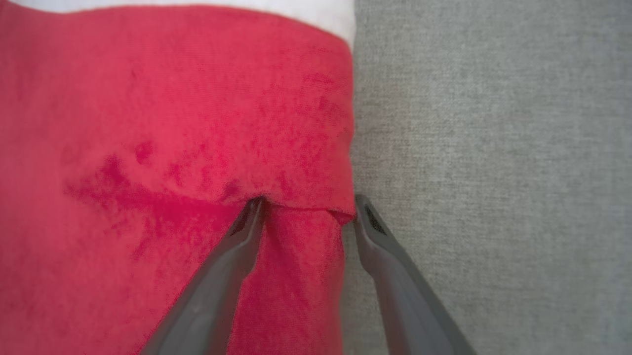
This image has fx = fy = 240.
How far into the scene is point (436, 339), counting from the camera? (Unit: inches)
2.2 inches.

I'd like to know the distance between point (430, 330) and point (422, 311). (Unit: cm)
0.4 centimeters.

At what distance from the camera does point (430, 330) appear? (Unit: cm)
5.8 centimeters.

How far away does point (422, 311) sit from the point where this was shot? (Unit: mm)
61 millimeters.

